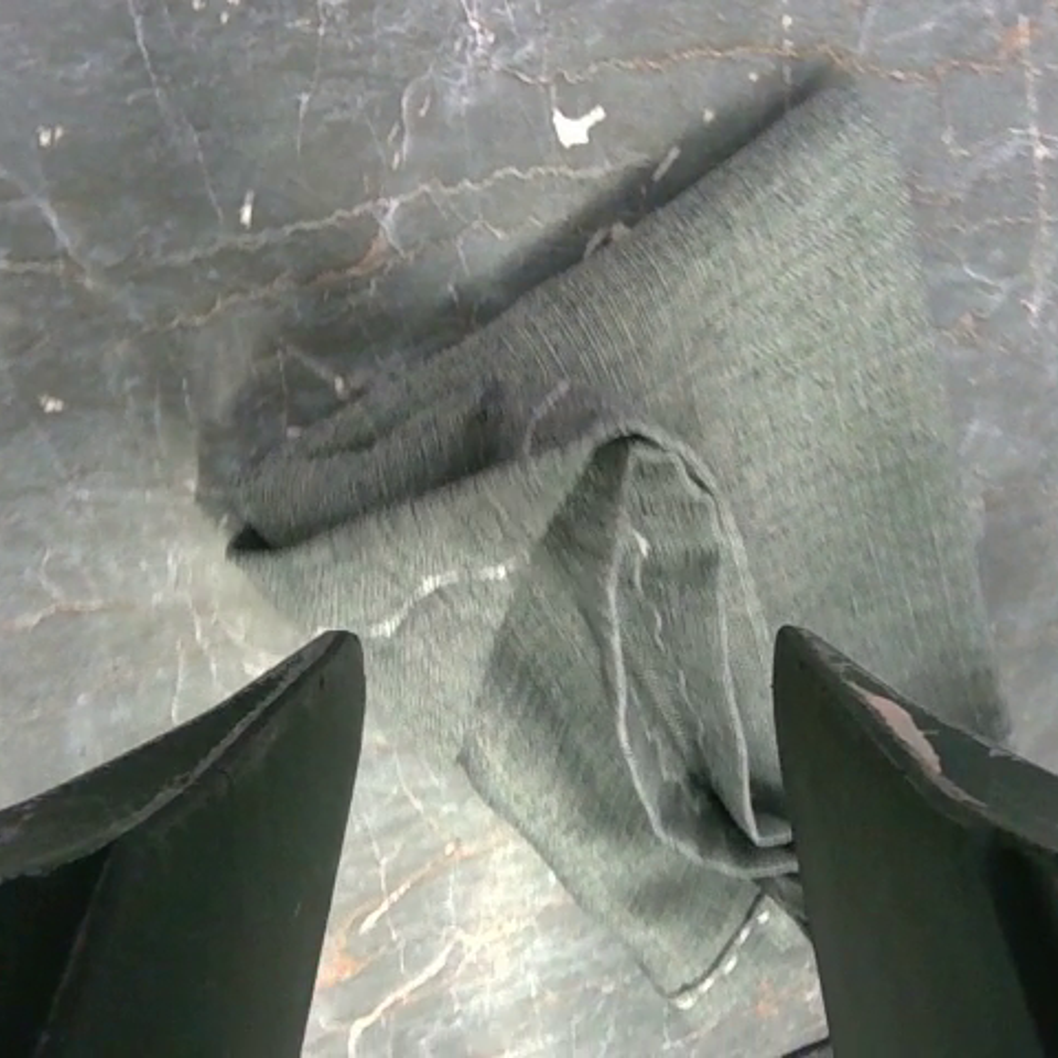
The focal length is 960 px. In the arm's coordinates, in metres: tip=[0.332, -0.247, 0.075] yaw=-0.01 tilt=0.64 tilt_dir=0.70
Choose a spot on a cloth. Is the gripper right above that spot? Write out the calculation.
Cloth: at (642, 483)
Where the gripper would land: (460, 545)
Gap right in the picture ≈ 0.045 m
Gap up in the picture ≈ -0.001 m
Picture right, in the arm's axes = (cos(yaw), sin(yaw)) = (cos(-0.01), sin(-0.01)) = (1.000, -0.010)
Picture up, in the arm's axes = (-sin(yaw), cos(yaw)) = (0.010, 1.000)
Move = gap right · picture right + gap up · picture up = 0.045 · (1.000, -0.010) + (-0.001) · (0.010, 1.000) = (0.045, -0.001) m
Target = tip + move = (0.332, -0.247) + (0.045, -0.001) = (0.377, -0.248) m
Length of the move = √(0.045² + (-0.001)²) = 0.045 m
Lined up (within 0.02 m)? 0.045 ≥ 0.02, so no
